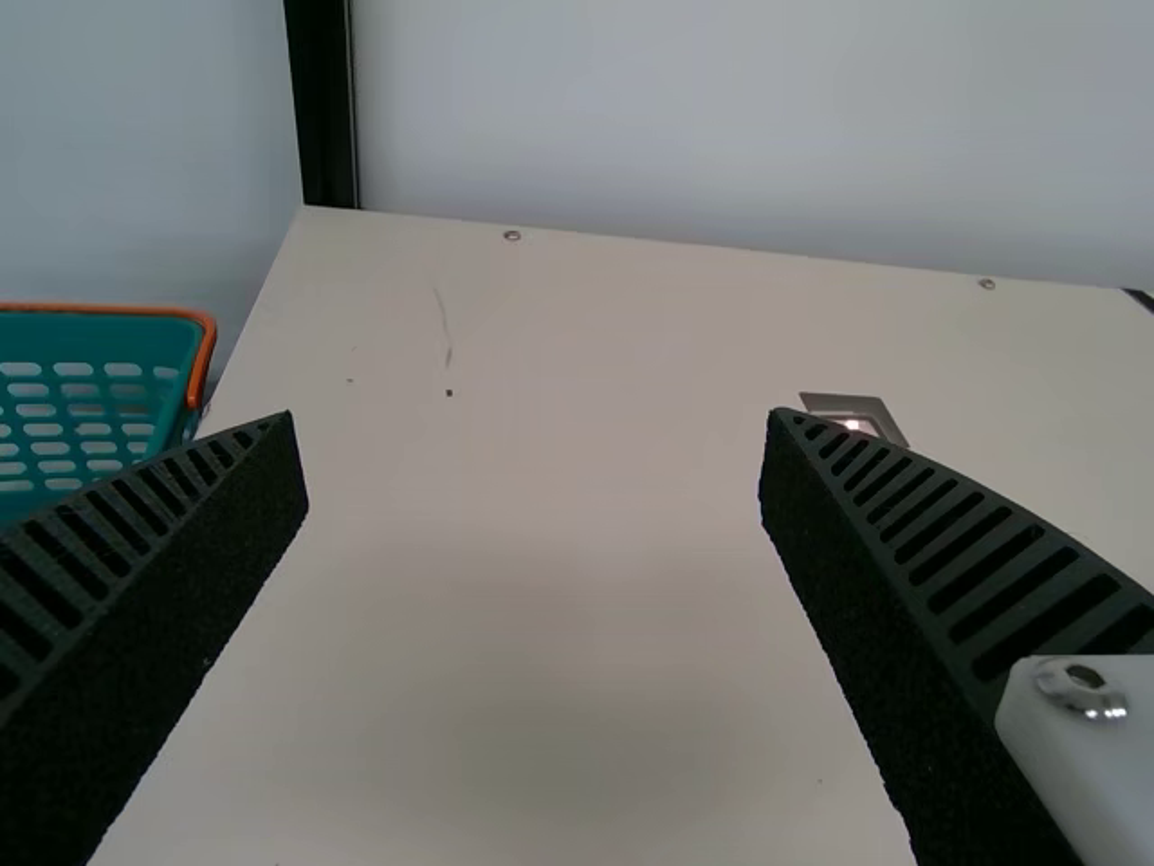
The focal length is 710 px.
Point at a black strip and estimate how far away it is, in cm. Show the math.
Pixel: (321, 143)
Edge pixels: (295, 105), (353, 103)
Span in the image = √((353 − 295)² + (105 − 103)²) = 58 px
True span ≈ 4.2 cm
Distance = focal length × true span / span in the image = 710 × 4.2 / 58 = 51.4 cm
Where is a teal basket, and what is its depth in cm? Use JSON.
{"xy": [94, 383], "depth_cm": 52.6}
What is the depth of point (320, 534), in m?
0.33
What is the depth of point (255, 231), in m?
0.63
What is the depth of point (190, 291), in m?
0.66
